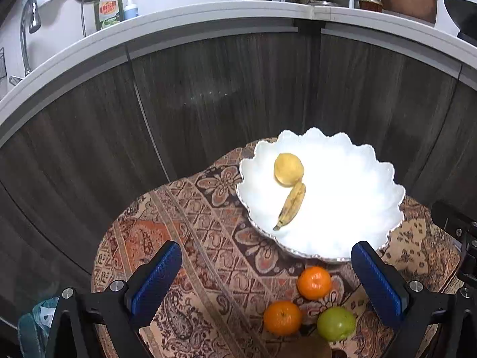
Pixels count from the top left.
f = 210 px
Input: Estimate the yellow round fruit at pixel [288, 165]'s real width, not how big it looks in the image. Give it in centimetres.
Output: To grasp the yellow round fruit at pixel [288, 165], the gripper must open about 5.4 cm.
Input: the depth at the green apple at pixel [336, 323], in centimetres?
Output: Relative to the camera, the green apple at pixel [336, 323] sits at a depth of 18.9 cm.
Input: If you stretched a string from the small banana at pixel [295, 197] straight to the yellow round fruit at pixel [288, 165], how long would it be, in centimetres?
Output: The distance of the small banana at pixel [295, 197] from the yellow round fruit at pixel [288, 165] is about 6.2 cm.
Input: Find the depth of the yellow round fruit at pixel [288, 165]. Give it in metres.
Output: The distance between the lens and the yellow round fruit at pixel [288, 165] is 0.365 m.
